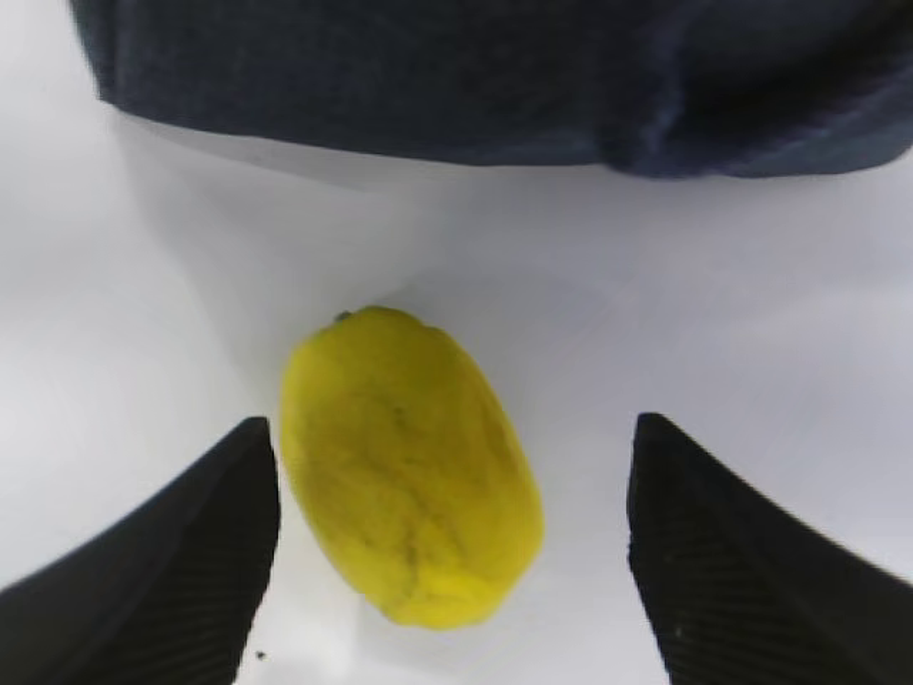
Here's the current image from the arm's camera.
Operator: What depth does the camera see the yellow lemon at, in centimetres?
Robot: 12.5cm or so.
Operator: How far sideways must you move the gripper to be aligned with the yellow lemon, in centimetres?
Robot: Close to 0.7cm left.
